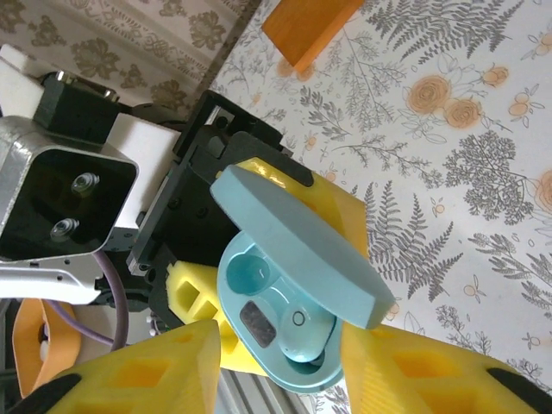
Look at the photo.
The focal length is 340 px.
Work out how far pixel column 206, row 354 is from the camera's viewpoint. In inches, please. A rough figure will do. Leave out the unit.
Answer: 3
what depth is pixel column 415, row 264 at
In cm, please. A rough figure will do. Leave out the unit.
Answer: 31
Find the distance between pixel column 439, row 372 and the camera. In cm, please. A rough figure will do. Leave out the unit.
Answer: 7
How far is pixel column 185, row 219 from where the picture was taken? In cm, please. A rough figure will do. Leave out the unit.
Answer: 15
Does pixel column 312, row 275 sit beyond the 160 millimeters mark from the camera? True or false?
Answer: false
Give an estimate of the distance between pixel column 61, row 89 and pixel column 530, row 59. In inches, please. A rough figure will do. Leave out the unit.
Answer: 13
